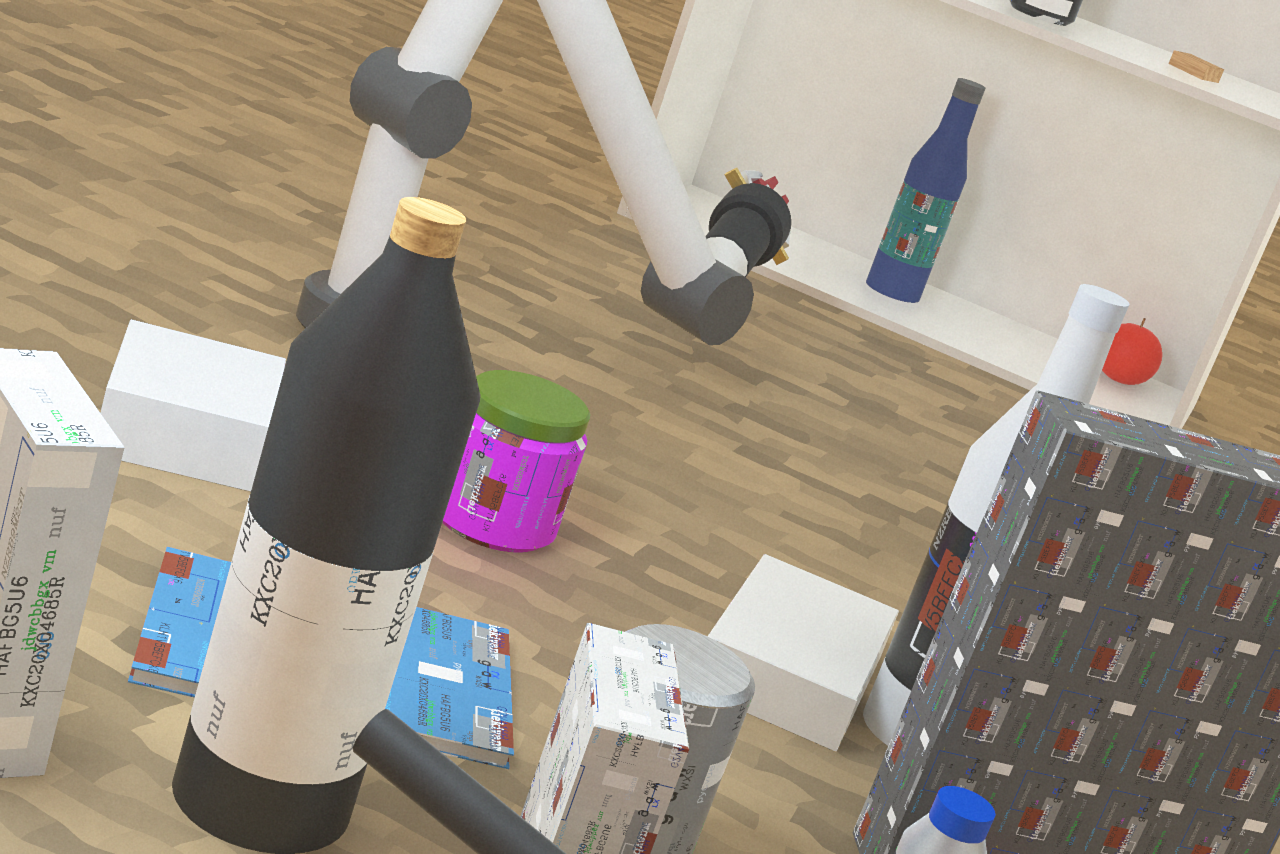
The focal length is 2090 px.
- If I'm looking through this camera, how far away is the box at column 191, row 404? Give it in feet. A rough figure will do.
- 4 feet
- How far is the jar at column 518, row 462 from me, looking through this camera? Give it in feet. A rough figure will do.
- 4 feet
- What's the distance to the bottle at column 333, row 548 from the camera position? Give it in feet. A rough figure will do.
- 3 feet
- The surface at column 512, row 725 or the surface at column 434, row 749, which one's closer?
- The surface at column 434, row 749
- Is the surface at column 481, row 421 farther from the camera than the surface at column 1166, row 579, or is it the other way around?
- The surface at column 481, row 421
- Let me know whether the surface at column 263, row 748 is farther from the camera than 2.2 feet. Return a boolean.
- True
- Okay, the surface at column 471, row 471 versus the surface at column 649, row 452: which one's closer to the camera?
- The surface at column 471, row 471
